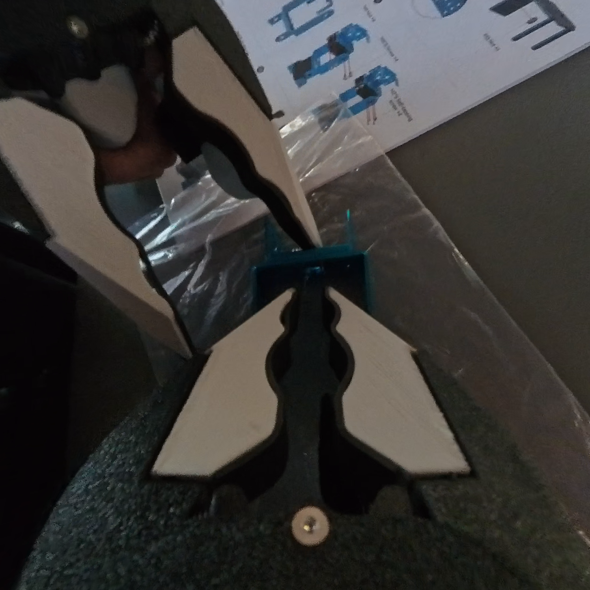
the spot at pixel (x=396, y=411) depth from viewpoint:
2.9 inches
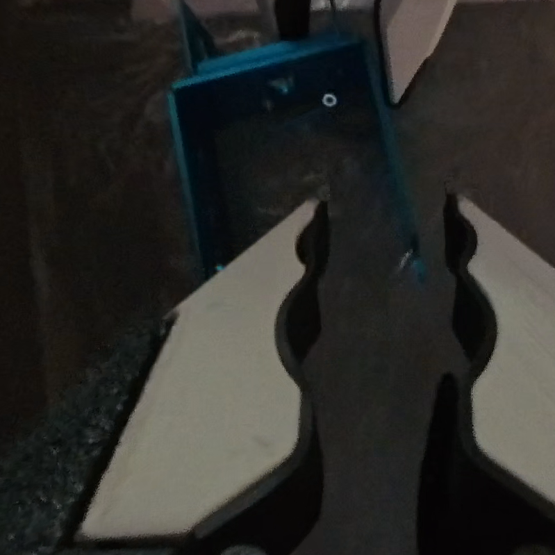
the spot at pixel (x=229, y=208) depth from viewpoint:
7.0 inches
